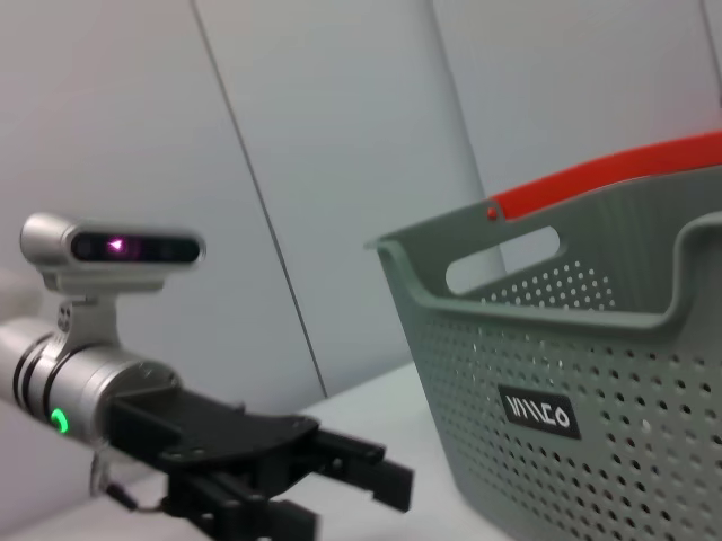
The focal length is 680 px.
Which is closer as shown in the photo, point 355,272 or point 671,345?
point 671,345

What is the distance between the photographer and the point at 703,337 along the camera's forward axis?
0.782 feet

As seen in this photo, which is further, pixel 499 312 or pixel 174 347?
pixel 174 347

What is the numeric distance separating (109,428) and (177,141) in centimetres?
45.6

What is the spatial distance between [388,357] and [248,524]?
1.892 feet

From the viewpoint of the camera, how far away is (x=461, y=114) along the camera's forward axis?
33.22 inches

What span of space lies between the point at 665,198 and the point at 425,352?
0.765ft

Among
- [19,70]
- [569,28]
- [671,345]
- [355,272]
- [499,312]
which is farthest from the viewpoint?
[355,272]

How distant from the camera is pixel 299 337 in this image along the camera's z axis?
83.2cm

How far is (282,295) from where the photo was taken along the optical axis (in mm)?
822

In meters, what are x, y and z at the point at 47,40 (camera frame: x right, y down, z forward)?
(-0.333, -0.245, 0.718)

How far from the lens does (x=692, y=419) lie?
25.7cm

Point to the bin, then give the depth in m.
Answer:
(587, 373), 0.296 m

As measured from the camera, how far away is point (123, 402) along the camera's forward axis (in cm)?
38.4

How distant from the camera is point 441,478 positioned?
52.6cm

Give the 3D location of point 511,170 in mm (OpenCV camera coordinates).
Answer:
(165, -120, 786)

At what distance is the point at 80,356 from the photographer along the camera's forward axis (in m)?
0.414

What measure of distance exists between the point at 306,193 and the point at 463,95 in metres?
0.222
